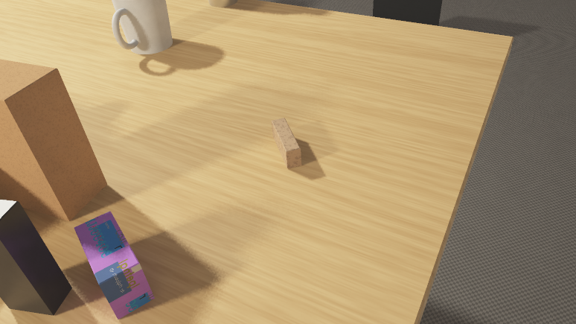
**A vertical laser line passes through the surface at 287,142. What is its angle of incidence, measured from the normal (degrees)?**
1

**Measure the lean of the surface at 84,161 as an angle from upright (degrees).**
0

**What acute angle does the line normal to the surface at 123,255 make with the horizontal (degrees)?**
90

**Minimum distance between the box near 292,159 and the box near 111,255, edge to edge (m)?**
0.175

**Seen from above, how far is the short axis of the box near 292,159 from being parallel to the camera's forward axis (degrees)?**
74

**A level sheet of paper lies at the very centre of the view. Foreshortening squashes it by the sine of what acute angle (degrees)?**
40

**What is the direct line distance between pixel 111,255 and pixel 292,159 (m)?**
0.203

